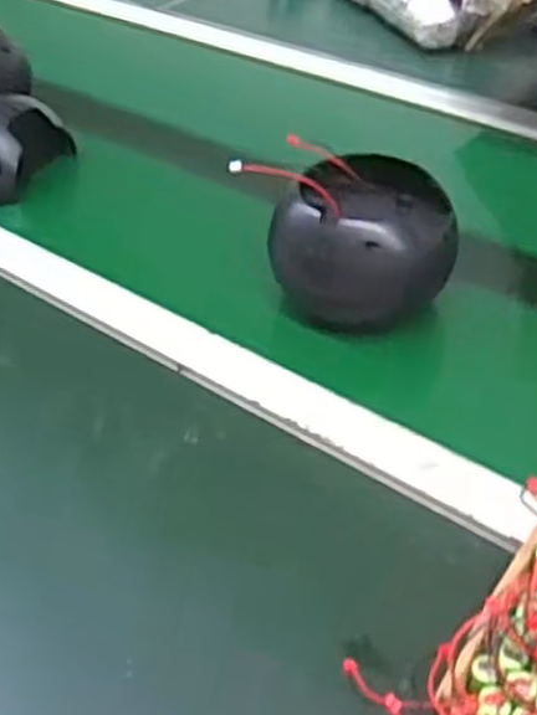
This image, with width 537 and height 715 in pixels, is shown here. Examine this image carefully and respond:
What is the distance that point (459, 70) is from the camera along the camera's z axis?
104.7cm

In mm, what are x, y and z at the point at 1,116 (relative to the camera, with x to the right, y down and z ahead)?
(-244, -218, 835)

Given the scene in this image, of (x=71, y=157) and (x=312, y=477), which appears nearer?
(x=312, y=477)

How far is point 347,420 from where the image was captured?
0.598 meters

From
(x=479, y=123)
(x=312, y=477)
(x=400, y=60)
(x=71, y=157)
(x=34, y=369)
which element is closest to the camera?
(x=312, y=477)

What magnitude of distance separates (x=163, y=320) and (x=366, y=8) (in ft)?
2.042

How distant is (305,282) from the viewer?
25.10 inches

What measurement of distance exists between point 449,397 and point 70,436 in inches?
18.39

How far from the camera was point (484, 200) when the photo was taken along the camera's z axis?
993 millimetres

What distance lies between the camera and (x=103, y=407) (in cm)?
60.4

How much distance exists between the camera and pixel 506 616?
0.405 metres

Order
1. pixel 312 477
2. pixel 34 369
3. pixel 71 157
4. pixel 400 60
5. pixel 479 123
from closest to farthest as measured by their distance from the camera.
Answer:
pixel 312 477 → pixel 34 369 → pixel 71 157 → pixel 479 123 → pixel 400 60

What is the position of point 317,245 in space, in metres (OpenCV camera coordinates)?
(0.032, -0.075, 0.625)

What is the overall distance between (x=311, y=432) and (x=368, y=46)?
73.3 cm

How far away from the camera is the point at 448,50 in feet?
3.446

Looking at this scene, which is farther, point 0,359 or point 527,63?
point 527,63

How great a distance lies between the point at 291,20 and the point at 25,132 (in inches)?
23.19

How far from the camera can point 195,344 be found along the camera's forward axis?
2.183 feet

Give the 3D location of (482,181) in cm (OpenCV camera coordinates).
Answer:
(22.4, -18.2, 98.7)

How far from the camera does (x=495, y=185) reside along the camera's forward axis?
0.982 metres

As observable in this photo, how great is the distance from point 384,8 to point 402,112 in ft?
0.457

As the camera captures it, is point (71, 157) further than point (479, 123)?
No

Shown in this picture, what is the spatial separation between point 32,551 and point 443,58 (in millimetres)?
774
